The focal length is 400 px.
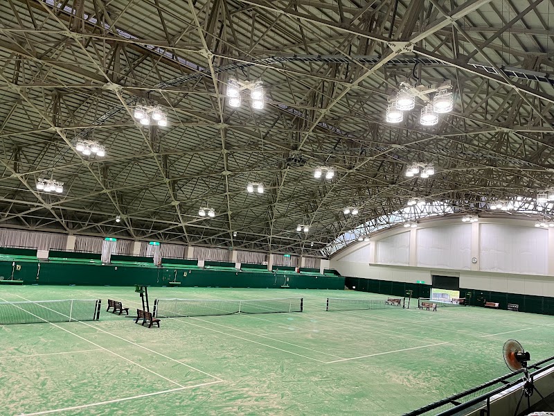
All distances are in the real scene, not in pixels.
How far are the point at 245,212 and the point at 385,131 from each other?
95.8ft

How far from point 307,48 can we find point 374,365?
14138 millimetres

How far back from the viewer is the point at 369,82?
22.6m

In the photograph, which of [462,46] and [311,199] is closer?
[462,46]

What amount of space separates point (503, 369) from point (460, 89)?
12392mm

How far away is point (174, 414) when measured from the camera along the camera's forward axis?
30.0 ft

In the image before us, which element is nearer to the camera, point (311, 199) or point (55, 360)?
point (55, 360)

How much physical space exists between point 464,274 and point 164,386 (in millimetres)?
53407

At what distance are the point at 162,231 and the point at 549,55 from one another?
47.4m

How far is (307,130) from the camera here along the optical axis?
25.9m

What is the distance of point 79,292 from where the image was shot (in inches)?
1353

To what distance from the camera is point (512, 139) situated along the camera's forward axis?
29.0 m

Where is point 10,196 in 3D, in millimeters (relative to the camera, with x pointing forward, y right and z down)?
(43281, -28653, -1230)

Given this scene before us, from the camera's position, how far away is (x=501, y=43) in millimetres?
16297

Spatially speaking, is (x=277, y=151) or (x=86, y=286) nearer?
(x=277, y=151)

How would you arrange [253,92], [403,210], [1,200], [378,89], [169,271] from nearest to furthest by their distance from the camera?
[253,92], [378,89], [1,200], [169,271], [403,210]

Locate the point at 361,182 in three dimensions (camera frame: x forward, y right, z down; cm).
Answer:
(4506, 950, -283)

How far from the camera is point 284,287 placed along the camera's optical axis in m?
60.4

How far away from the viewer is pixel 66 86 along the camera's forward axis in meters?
20.1

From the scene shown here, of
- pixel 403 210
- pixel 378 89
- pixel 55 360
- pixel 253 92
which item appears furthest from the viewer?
pixel 403 210

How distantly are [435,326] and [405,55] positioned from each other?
19831mm

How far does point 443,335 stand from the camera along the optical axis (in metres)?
24.3

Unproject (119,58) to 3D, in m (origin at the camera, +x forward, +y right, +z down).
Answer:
(22.30, -8.73, -8.27)
